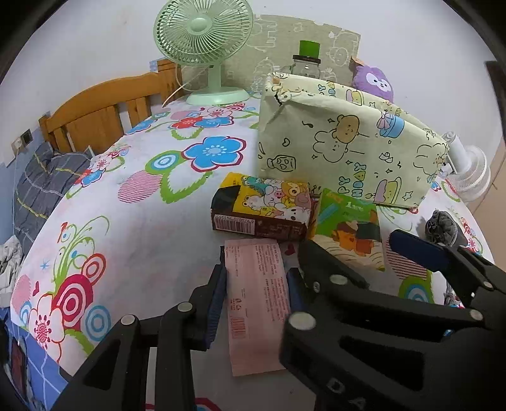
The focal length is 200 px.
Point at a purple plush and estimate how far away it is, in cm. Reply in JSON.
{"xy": [371, 80], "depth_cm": 37.4}
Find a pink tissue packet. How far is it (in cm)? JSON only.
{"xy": [257, 287], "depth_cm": 10.9}
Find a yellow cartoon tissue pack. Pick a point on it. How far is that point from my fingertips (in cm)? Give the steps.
Where the fingertips would meet: at (254, 271), depth ≈ 13.1 cm
Yellow cartoon tissue pack: at (259, 207), depth ≈ 14.0 cm
Ahead = object depth - fingertip depth = 14.0 - 13.1 = 0.9 cm
Right of the fingertips ≈ 0.3 cm
Down from the fingertips ≈ -4.4 cm
Straight-line distance = sqrt(ahead^2 + right^2 + down^2) = sqrt(0.9^2 + 0.3^2 + (-4.4)^2) = 4.5 cm
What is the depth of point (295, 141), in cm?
13.3
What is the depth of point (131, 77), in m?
0.436
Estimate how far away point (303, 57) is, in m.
0.335
